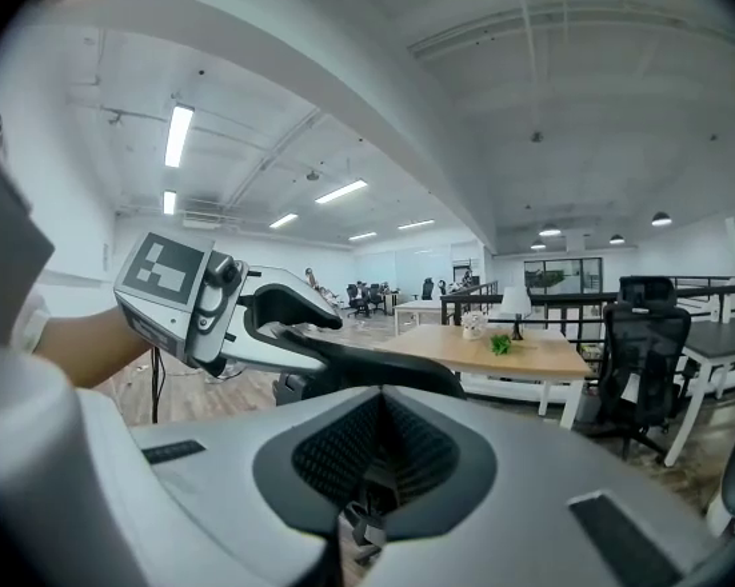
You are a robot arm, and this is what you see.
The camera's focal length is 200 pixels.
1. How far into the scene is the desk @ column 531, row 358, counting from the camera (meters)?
I'd say 0.812 m.
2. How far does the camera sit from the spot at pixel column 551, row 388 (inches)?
Maybe 50.7 in.
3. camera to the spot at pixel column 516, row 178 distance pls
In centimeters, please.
About 311.4 cm.
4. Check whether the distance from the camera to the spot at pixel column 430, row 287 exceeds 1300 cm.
No
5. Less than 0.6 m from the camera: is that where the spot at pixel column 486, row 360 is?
No
